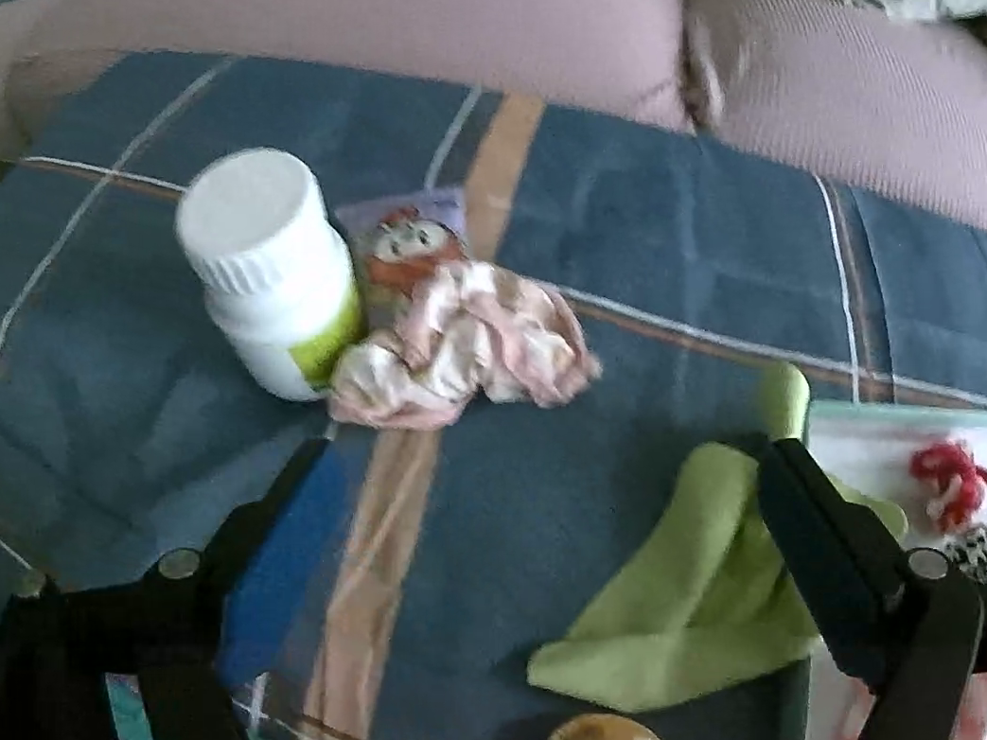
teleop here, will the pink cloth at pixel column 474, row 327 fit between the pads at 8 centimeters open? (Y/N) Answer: Y.
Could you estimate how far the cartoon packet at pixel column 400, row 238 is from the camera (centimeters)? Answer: 25.1 centimeters from the camera.
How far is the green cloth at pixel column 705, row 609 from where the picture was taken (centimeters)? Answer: 19.0 centimeters or so.
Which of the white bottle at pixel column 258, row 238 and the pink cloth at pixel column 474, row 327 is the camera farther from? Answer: the pink cloth
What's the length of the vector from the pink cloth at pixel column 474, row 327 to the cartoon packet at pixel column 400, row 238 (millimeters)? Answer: It comes to 64 millimeters.
